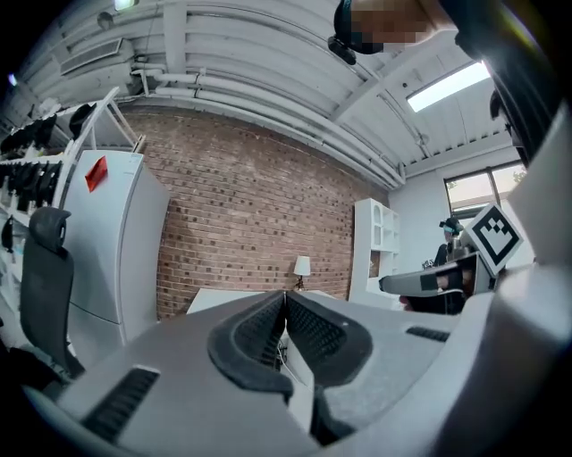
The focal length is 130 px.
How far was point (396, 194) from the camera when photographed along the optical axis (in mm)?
2240

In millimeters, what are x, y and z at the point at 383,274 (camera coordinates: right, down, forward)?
(1595, 782, 1815)

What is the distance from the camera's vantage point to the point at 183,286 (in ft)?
2.960

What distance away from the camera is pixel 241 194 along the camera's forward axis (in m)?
1.190

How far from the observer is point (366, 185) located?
82.19 inches

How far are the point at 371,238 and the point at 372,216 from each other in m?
0.282

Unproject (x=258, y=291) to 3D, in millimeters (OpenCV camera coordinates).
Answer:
(-245, 611, 1169)

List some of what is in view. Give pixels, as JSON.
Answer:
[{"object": "desk", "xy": [224, 299]}]

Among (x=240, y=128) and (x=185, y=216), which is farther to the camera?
(x=240, y=128)

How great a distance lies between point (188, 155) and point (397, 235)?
3.073m

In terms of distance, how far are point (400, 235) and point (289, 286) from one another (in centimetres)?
230.1

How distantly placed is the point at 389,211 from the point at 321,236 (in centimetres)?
126.4

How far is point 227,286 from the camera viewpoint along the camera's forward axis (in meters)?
1.060

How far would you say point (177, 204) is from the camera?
94.2 centimetres

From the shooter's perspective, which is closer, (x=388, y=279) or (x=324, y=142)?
(x=388, y=279)

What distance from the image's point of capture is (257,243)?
1213mm

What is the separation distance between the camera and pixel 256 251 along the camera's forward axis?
1203mm

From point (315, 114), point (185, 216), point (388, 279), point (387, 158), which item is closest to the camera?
point (388, 279)
